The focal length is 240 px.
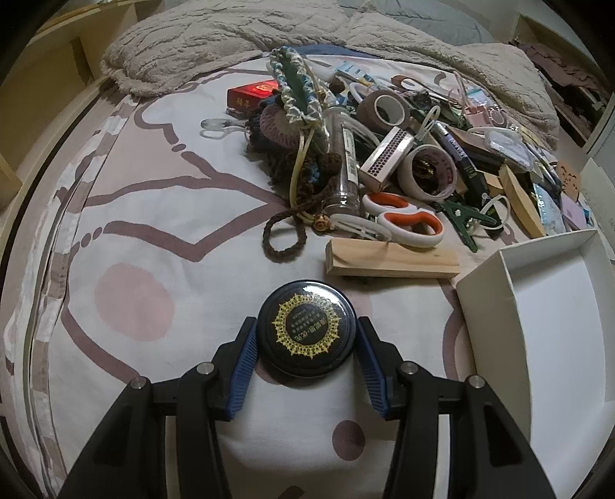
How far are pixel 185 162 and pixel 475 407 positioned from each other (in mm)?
233

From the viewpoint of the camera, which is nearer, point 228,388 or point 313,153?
point 228,388

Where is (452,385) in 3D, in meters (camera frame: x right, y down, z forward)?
(0.054, 0.045, 0.066)

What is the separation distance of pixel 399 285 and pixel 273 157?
0.424ft

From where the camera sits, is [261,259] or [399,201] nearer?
[261,259]

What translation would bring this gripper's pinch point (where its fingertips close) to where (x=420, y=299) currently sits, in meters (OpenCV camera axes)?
(0.073, -0.012, 0.005)

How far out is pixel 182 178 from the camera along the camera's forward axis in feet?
0.52

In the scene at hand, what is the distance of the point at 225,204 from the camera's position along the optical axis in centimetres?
15.1

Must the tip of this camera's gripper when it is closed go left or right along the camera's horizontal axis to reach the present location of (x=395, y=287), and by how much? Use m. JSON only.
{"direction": "right", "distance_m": 0.056}

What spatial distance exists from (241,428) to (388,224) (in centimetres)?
13.8

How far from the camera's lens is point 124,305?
11.0 centimetres

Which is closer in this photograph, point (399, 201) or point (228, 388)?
point (228, 388)

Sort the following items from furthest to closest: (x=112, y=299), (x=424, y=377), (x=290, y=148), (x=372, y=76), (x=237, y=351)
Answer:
(x=372, y=76), (x=290, y=148), (x=112, y=299), (x=237, y=351), (x=424, y=377)

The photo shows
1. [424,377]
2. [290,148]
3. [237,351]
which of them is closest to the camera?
[424,377]

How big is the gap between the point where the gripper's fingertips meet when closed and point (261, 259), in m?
0.04

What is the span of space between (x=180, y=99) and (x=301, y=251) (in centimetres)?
27.7

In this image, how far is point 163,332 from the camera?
4.28 inches

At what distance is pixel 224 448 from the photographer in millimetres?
85

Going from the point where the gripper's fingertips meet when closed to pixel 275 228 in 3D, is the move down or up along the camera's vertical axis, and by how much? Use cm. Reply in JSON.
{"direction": "up", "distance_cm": 5.7}

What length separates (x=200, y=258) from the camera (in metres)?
0.13

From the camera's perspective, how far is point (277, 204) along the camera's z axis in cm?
15.6

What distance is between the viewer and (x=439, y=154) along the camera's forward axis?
0.15 meters

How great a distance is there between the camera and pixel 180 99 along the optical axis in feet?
0.73

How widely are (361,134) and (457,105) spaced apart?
0.22m

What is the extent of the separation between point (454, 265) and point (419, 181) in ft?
0.26

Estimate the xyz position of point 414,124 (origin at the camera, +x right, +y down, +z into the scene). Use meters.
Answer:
(0.109, -0.140, 0.189)

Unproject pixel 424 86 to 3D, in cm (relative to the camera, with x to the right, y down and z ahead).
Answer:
(16.6, -24.8, 23.0)
